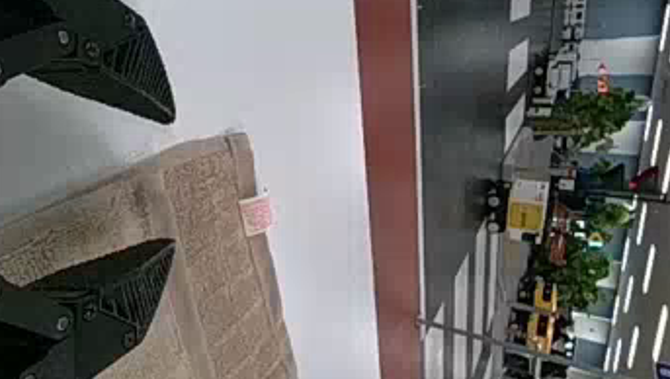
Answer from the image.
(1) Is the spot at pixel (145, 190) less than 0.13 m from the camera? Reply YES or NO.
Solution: NO
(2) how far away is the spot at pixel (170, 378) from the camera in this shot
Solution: Approximately 23.8 cm
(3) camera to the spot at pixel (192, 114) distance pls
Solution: Approximately 23.5 cm
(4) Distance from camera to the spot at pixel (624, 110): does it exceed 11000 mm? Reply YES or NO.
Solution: NO
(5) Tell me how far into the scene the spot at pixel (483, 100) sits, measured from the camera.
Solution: Approximately 468.2 cm
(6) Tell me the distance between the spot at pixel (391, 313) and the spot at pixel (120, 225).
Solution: Approximately 285.5 cm
